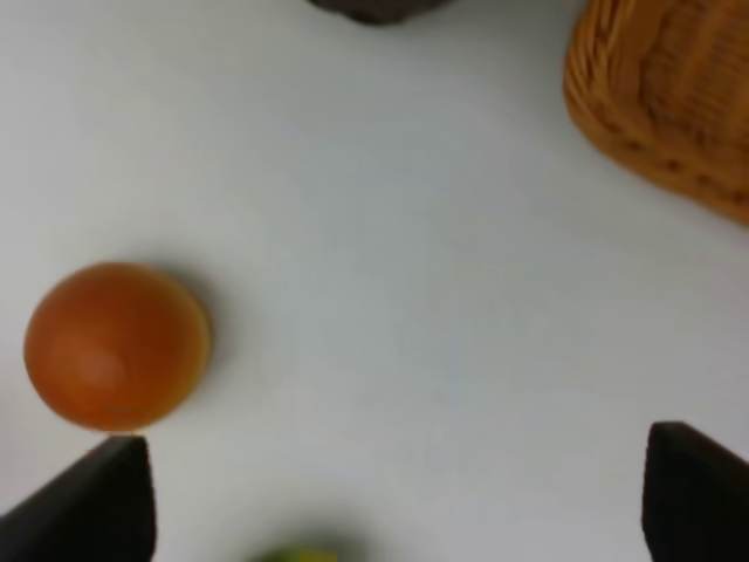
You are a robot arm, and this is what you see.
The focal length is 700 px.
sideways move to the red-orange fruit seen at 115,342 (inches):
3.6 to the left
